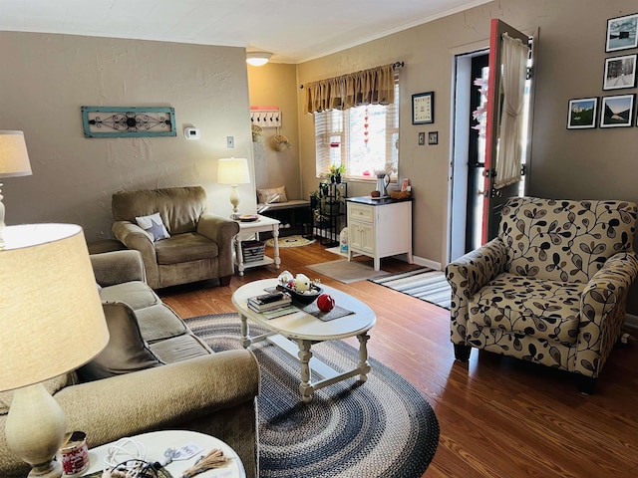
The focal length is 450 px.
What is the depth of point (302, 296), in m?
2.555
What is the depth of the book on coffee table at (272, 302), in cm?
252.2
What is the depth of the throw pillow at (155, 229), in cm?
425.0
